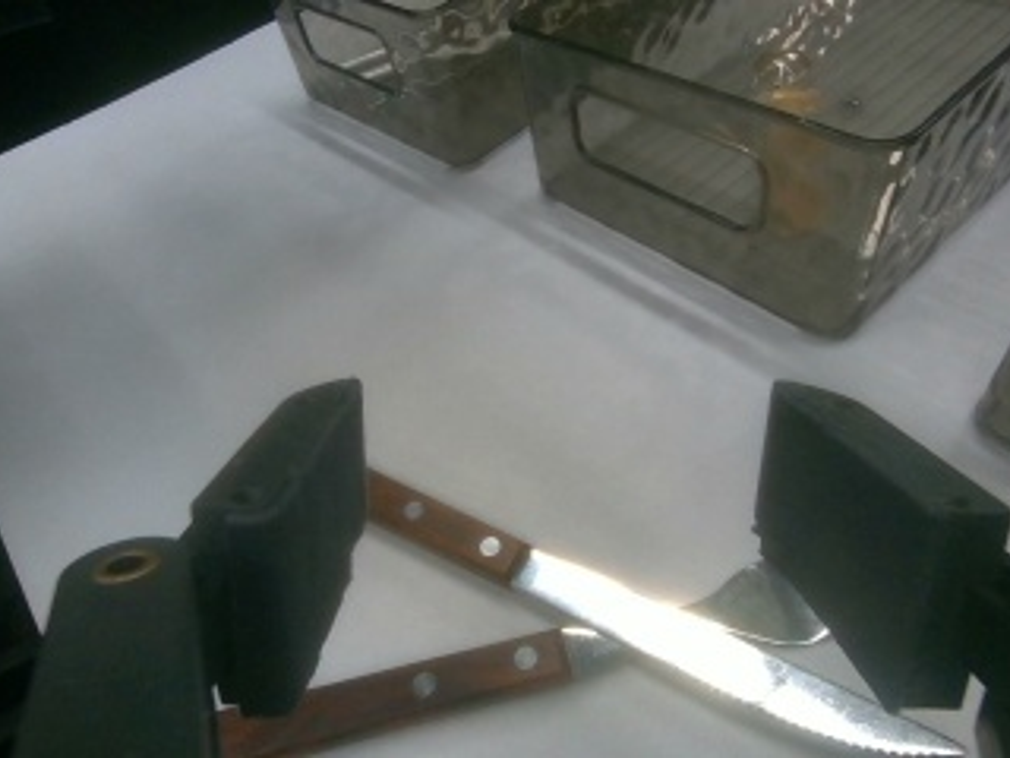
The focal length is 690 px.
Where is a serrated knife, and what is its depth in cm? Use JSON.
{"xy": [740, 674], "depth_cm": 16.8}
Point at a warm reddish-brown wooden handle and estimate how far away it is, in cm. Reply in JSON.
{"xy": [383, 702], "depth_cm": 17.2}
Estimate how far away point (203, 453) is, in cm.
24.9
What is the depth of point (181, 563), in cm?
6.6
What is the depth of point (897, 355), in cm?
22.3
